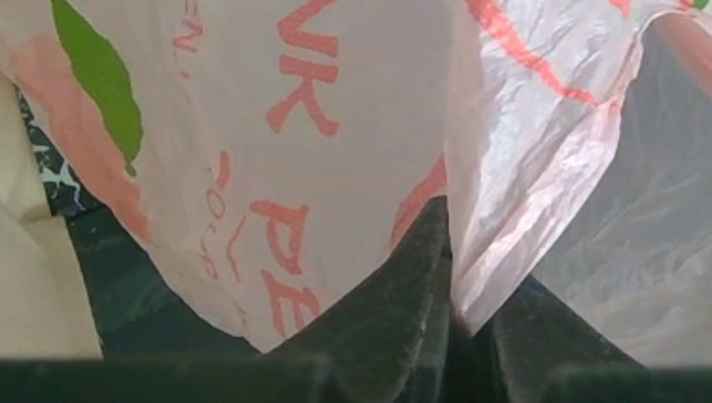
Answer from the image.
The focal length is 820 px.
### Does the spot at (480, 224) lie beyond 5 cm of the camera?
Yes.

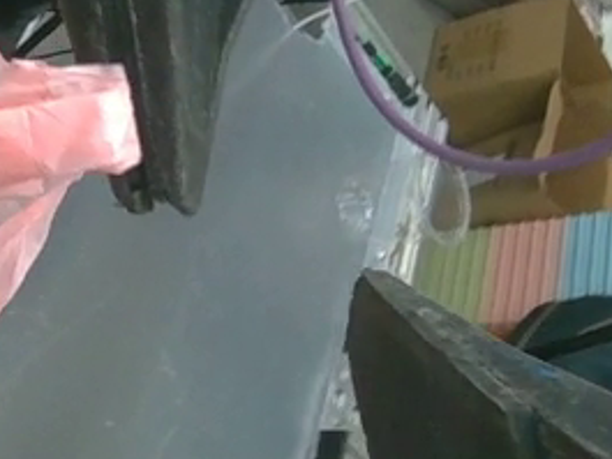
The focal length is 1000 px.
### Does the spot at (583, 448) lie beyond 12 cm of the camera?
No.

